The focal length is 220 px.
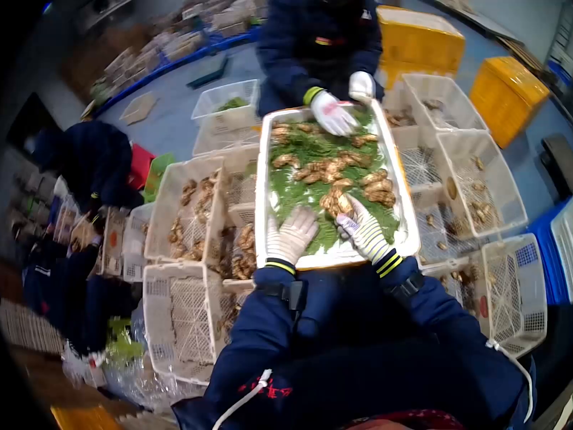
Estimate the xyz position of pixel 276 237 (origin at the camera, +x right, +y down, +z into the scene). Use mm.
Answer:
(-25, 56, 541)

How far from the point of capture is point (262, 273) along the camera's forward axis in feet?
1.646

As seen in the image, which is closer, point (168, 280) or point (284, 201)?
point (284, 201)

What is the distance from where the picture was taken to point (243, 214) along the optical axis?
1139 millimetres

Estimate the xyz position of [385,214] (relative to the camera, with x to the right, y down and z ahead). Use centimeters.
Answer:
(29.3, -0.2, 60.8)

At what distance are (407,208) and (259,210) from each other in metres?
0.427

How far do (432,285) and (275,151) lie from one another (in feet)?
2.103

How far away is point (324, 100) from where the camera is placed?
1.998 ft

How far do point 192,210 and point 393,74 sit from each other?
1549 millimetres

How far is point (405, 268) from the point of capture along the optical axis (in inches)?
14.75

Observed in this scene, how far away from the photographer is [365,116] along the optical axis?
0.730 metres

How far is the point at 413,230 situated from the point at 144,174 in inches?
68.44

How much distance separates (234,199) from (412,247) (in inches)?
39.25

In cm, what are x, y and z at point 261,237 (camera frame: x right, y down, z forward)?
(-7.1, 6.4, 62.0)

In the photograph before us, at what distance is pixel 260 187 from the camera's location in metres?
0.678

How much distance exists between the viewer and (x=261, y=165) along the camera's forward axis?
0.712m

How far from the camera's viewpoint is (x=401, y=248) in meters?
0.521

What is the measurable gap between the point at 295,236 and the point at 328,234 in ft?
0.384

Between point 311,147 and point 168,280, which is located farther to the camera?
point 168,280

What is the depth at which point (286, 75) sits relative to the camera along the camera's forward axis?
0.629 m
